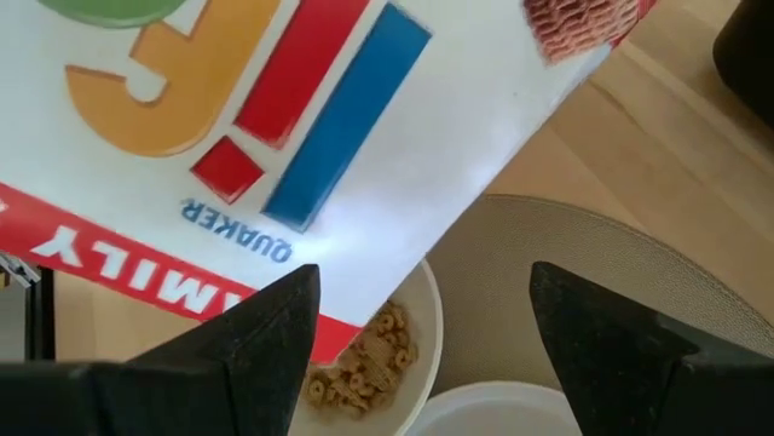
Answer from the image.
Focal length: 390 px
> Does the white plate at <496, 407> lie on the left-hand or right-hand side of the gripper?
right
> To line the tool tip up with the white plate at <496, 407>, do you move up or down in the image?
down
> How much reach is still needed along the approach axis to get level with the white plate at <496, 407>, in inches? Digits only.
3
